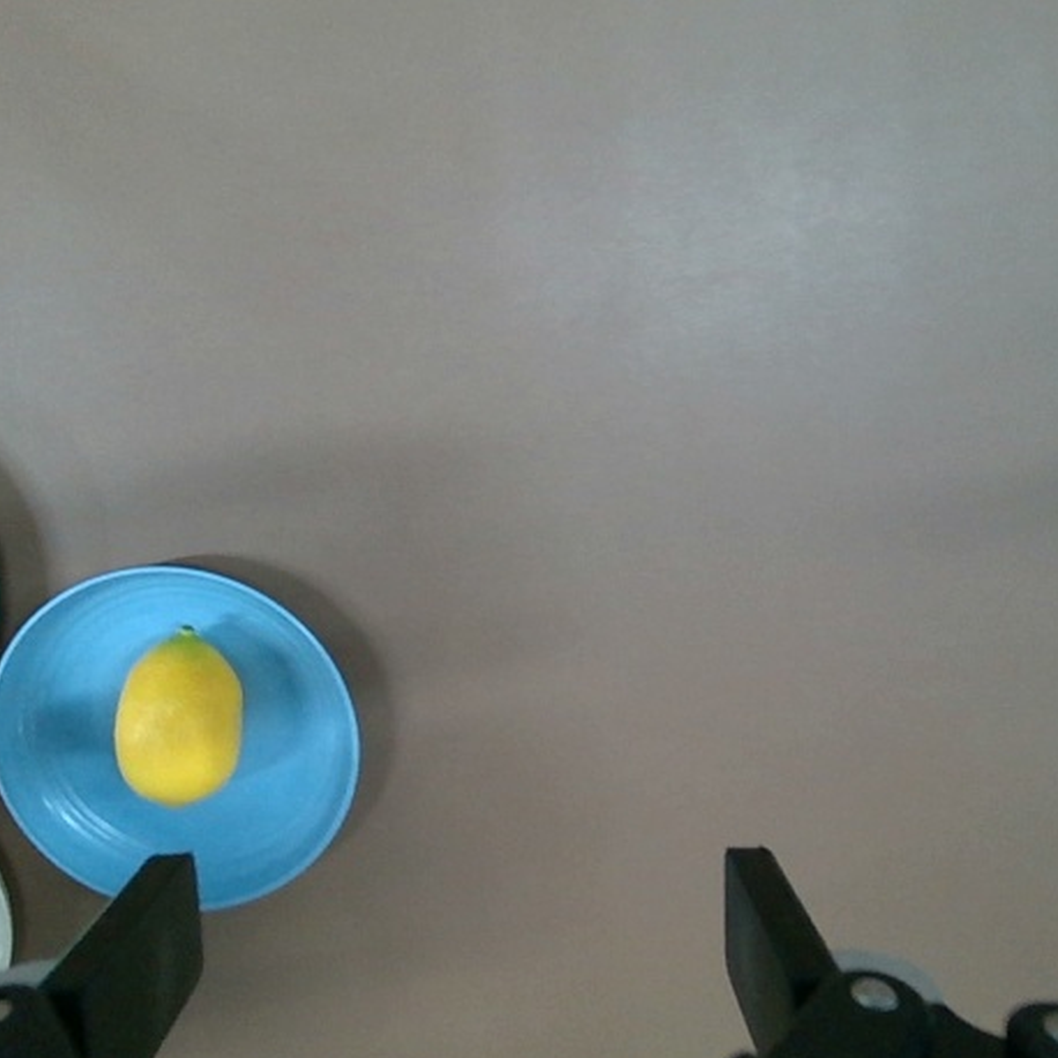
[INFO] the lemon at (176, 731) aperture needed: 2.3 inches.
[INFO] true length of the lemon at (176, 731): 3.4 inches.
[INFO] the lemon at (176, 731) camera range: 17.1 inches.
